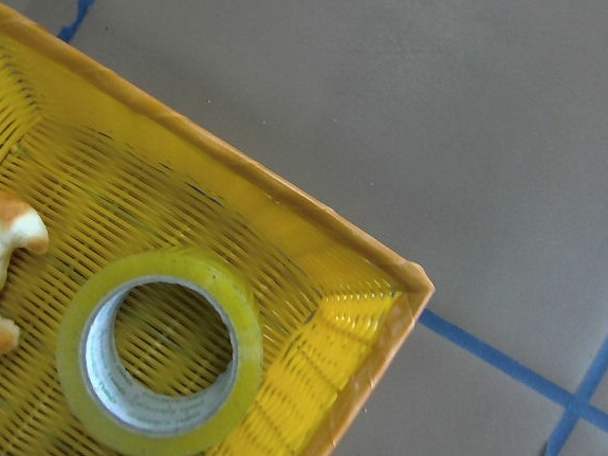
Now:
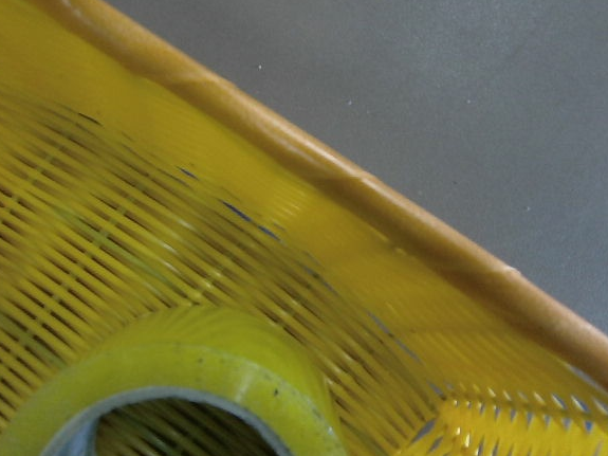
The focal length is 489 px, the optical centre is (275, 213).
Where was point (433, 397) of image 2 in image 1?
[315, 297]
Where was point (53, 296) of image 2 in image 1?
[85, 244]
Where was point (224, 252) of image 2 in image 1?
[189, 214]
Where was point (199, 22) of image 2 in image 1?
[172, 74]
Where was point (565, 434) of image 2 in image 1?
[374, 302]
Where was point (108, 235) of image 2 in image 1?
[118, 206]
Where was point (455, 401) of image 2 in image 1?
[326, 297]
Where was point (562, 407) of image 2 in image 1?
[371, 287]
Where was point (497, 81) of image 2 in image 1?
[354, 108]
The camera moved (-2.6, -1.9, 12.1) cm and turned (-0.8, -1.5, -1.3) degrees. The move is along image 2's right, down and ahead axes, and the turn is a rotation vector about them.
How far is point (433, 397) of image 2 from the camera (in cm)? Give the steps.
Match in image 1: (315, 297)
Lens distortion: small
Corrected for the turn = (315, 297) rotated by (0.8, 1.5, 1.3) degrees = (326, 291)
Shift in x = 326 − 433 = -107 px
Pixels from centre = 326 − 275 = 51 px
Depth = (focal length × move right − pixels from centre × move ahead) / shift = (489 × (-2.6) − 51 × 12.1) / (-107) = (-1271.4 − 617.1) / (-107) = -1888.5 / (-107) = 17.6 cm
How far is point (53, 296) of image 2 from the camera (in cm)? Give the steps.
Match in image 1: (85, 244)
Lens distortion: small
Corrected for the turn = (85, 244) rotated by (0.8, 1.5, 1.3) degrees = (99, 233)
Shift in y = 233 − 296 = -63 px
Pixels from centre = 233 − 213 = 20 px
Depth = (focal length × move down − pixels from centre × move ahead) / shift = (489 × (-1.9) − 20 × 12.1) / (-63) = (-929.1 − 242) / (-63) = -1171.1 / (-63) = 18.6 cm
